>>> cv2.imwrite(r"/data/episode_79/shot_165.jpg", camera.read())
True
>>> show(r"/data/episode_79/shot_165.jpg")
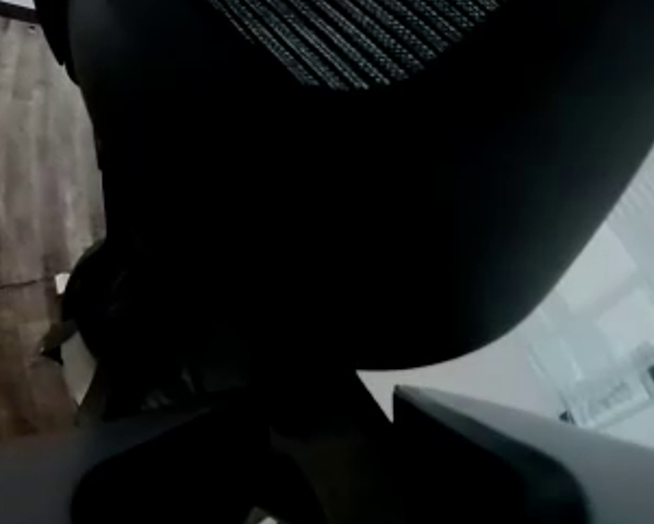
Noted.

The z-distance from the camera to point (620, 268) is 529 mm.
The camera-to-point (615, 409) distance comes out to 528 mm.
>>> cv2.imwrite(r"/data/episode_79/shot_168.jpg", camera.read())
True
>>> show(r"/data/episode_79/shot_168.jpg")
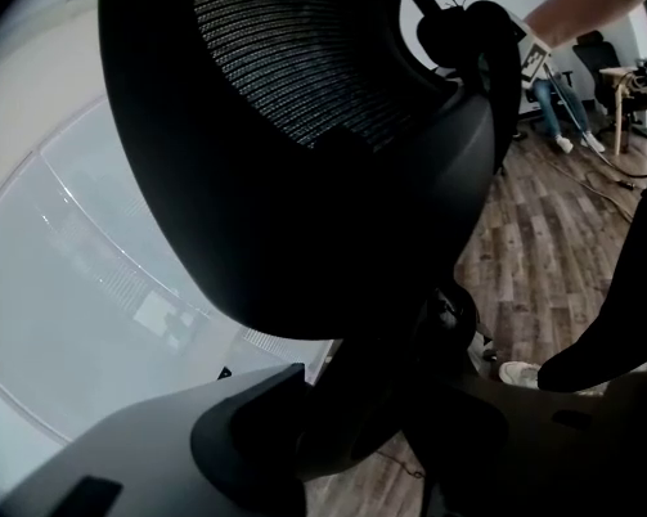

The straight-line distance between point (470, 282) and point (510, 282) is 247 mm.
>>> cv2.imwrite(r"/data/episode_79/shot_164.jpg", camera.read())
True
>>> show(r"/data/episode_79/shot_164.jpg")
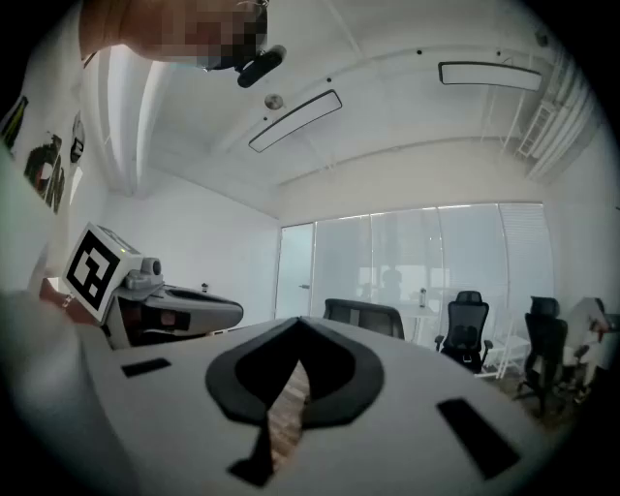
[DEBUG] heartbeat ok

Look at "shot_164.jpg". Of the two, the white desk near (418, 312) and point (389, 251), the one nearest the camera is the white desk near (418, 312).
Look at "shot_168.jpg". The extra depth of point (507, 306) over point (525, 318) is 107 mm.
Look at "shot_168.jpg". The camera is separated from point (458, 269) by 1127 mm.
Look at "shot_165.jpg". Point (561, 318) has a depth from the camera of 609 mm.
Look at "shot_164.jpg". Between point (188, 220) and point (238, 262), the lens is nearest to point (188, 220).
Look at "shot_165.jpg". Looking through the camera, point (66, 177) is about 1129 mm away.
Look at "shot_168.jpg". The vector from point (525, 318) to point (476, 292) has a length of 326 mm.
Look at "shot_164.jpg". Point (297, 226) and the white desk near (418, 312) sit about 2808 mm from each other.
